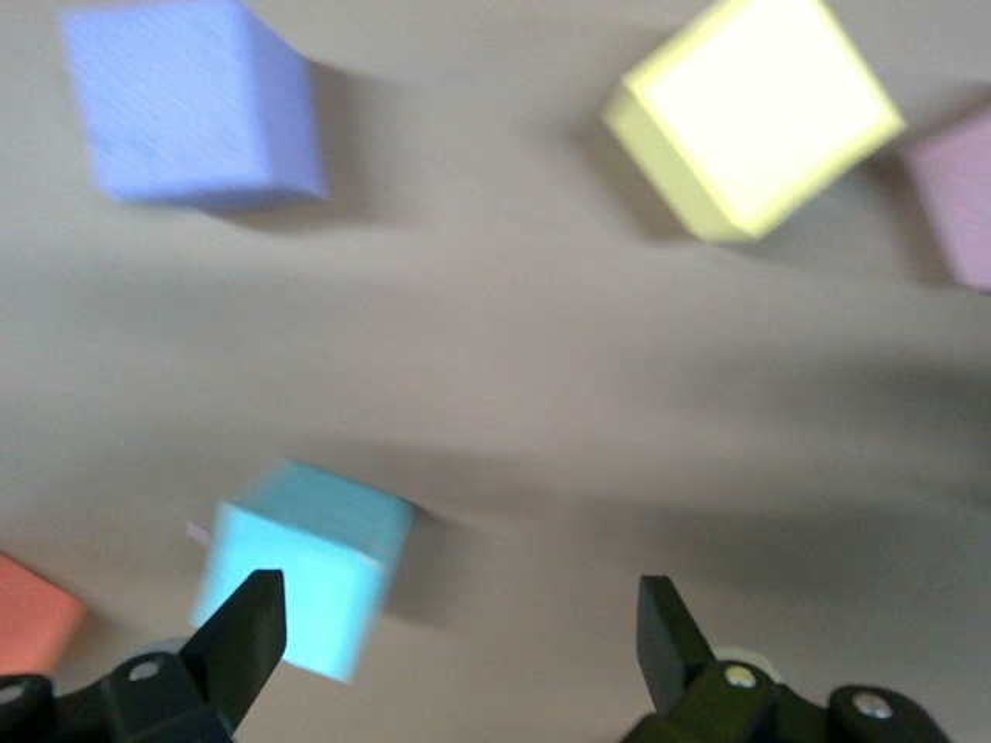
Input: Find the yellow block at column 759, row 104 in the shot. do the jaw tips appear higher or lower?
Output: lower
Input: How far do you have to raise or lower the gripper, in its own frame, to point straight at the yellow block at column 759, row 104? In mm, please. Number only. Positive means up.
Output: 148
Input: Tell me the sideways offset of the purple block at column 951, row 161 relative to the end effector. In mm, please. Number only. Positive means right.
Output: 186
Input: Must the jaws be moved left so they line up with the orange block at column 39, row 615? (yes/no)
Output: yes
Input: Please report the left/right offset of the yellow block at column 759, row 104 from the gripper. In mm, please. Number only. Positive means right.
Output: 95
